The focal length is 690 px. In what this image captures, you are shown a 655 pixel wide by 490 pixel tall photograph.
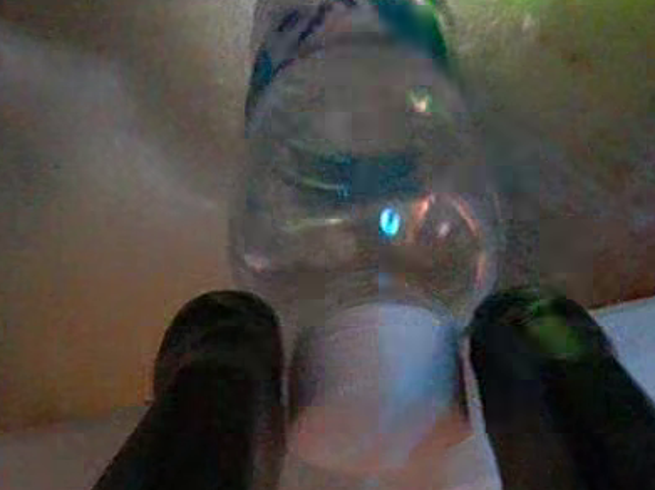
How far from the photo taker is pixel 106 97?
0.224 m

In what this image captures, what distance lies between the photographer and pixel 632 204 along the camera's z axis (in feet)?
0.684

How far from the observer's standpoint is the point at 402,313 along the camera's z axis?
0.321ft

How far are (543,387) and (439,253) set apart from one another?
0.047 metres

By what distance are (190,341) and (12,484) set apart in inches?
2.22

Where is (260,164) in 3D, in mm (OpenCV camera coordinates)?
(-14, -16, 144)

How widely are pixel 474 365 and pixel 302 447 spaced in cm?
2.8

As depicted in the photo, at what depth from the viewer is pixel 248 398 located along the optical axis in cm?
7.6

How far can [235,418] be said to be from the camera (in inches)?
2.80

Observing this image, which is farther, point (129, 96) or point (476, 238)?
point (129, 96)

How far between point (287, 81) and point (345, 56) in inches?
0.54

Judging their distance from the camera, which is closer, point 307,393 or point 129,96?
point 307,393

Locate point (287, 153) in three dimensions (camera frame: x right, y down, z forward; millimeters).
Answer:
(-8, -18, 142)

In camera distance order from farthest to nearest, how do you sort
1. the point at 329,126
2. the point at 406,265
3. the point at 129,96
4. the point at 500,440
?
1. the point at 129,96
2. the point at 329,126
3. the point at 406,265
4. the point at 500,440

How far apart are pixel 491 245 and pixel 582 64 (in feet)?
0.516

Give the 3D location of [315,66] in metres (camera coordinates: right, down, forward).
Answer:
(-0.003, -0.039, 0.153)

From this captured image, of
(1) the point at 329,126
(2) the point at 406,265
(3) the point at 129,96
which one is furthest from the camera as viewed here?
(3) the point at 129,96

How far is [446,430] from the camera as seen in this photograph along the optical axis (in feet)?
0.319

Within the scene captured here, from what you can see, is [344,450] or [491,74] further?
[491,74]

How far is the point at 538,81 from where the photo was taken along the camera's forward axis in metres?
0.248

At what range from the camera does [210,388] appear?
0.076 metres

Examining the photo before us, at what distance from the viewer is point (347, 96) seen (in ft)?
0.482

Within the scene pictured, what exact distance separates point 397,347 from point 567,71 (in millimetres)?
193
